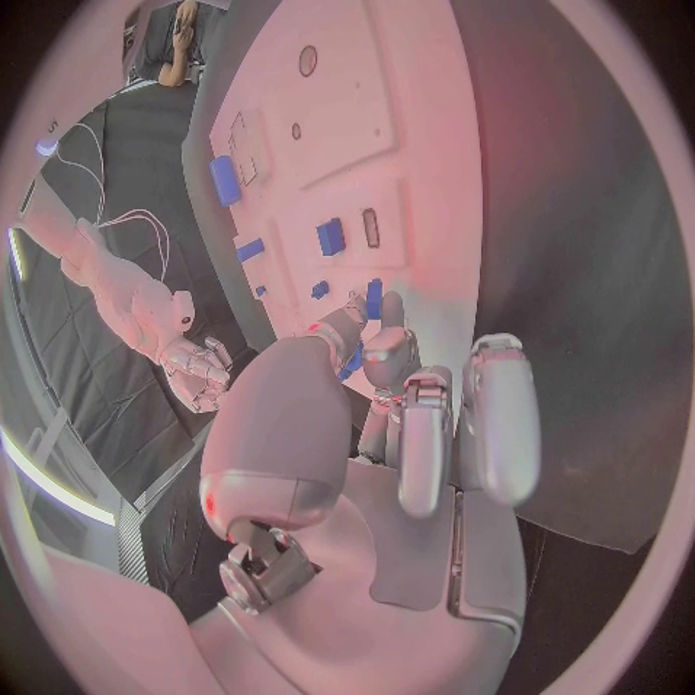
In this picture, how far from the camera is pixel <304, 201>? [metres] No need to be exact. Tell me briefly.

Looks like 0.17 m.

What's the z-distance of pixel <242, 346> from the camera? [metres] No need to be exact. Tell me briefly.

I'd estimate 1.27 m.

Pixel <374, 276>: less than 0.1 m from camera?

No

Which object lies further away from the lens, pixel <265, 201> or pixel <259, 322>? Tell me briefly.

Pixel <259, 322> sits farther back.

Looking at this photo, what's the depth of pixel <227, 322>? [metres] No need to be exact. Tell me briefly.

Its depth is about 1.14 m.

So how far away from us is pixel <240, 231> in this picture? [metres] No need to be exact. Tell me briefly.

Close to 0.30 m.

